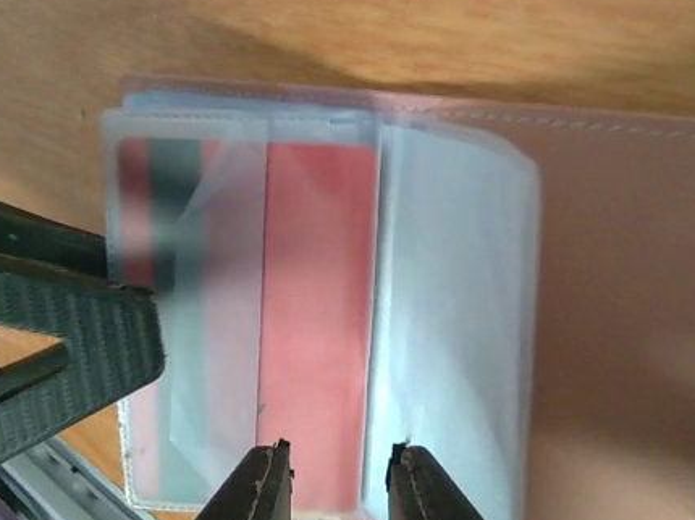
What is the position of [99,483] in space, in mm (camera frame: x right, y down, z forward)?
(-104, 93, 262)

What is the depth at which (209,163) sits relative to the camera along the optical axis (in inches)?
5.22

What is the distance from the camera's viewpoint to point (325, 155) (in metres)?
0.132

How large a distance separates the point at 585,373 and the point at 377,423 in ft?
0.163

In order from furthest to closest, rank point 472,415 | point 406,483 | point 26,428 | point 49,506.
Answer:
point 49,506 > point 472,415 > point 26,428 > point 406,483

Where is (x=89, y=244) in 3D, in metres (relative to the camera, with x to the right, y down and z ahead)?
(-0.058, -0.003, 0.141)

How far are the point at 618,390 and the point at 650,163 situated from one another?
0.133ft

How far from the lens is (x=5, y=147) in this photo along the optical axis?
0.228 m

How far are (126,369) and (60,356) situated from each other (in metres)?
0.012

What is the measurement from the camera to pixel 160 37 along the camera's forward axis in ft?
0.555

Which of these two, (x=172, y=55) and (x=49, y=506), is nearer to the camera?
(x=172, y=55)

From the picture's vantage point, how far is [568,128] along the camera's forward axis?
0.112m

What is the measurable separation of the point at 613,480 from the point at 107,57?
170mm

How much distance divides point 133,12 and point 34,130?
6.7cm

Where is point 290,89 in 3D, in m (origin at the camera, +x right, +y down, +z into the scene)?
(-0.013, -0.039, 0.147)

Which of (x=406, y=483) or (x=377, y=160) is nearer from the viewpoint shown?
(x=406, y=483)

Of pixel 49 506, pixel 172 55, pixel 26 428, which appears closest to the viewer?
pixel 26 428

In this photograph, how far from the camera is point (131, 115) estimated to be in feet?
0.431

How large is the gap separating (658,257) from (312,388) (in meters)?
0.077

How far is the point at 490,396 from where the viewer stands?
0.125m

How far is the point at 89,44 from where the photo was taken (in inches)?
7.39

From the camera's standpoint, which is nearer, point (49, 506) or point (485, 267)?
point (485, 267)

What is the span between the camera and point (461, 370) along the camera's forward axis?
0.422 feet
